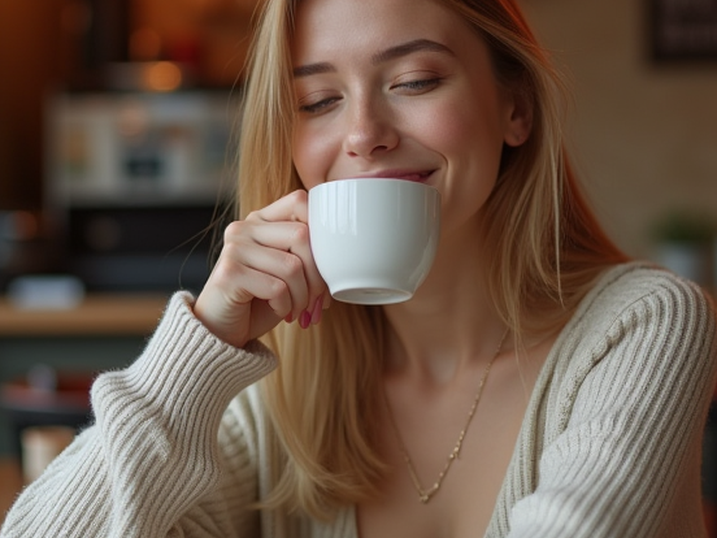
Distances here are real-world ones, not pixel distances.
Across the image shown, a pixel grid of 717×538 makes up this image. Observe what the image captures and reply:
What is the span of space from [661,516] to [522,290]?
0.38 metres

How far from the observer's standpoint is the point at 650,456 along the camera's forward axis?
118 cm

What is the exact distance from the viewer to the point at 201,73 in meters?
6.10

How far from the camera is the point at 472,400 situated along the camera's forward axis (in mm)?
1543

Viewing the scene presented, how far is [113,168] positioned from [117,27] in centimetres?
71

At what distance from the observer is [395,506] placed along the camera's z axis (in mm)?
1507

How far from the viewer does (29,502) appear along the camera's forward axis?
1.29 m

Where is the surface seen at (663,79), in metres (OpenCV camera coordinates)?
(1.35, -0.84, 6.12)

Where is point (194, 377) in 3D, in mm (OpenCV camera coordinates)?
(-148, 97, 1248)

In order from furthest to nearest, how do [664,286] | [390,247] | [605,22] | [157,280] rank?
[605,22], [157,280], [664,286], [390,247]

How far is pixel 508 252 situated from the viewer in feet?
4.90

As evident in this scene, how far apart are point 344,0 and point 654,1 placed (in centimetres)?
495

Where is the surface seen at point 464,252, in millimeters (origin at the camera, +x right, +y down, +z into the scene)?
(115, -18, 1512)

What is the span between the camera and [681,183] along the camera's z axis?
20.1ft

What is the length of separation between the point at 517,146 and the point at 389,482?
1.29 ft

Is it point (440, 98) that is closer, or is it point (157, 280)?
point (440, 98)

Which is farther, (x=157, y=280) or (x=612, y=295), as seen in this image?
(x=157, y=280)

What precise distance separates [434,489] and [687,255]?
4.46 metres

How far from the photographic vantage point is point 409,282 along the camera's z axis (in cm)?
113

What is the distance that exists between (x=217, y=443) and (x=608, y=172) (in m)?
4.94

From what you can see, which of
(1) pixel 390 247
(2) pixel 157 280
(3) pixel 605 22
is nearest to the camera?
(1) pixel 390 247

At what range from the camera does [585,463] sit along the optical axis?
116 centimetres

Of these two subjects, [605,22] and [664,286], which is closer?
[664,286]
